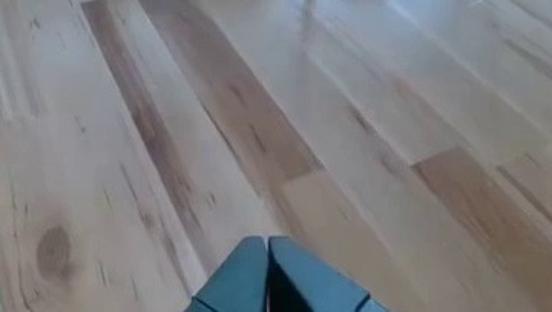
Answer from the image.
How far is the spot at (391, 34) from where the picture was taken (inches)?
15.0in
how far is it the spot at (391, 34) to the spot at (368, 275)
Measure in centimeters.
20.3cm
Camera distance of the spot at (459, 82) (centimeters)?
34.7cm
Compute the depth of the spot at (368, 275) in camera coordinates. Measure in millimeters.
245mm
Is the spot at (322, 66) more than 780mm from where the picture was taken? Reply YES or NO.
NO
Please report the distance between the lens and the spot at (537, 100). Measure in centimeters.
33.9cm
